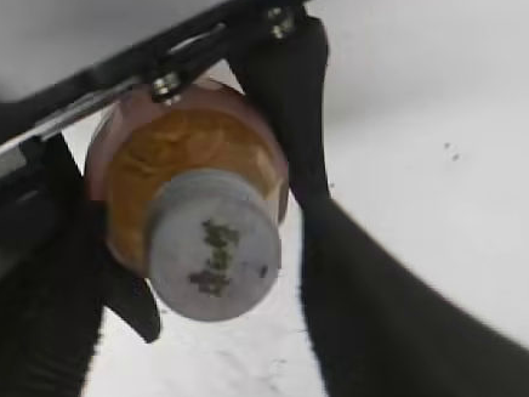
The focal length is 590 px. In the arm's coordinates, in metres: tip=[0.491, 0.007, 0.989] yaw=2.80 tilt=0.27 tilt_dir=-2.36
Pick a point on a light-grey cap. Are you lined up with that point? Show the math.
Light-grey cap: pixel (212, 255)
Spot straight below the gripper: (207, 243)
Gap right in the image ~ 0.002 m
Gap up in the image ~ -0.002 m
Image right, in the arm's axes = (cos(yaw), sin(yaw)) = (cos(2.80), sin(2.80)) = (-0.942, 0.335)
Image up, in the arm's axes = (-sin(yaw), cos(yaw)) = (-0.335, -0.942)
Move = gap right * image right + gap up * image up = 0.002 * (-0.942, 0.335) + (-0.002) * (-0.335, -0.942) = (-0.001, 0.003) m
Goal = tip + move = (0.491, 0.007) + (-0.001, 0.003) = (0.490, 0.010) m
Length of the move = sqrt((-0.001)**2 + 0.003**2) = 0.003 m
Lined up (within 0.02 m)? 0.003 < 0.02, so yes
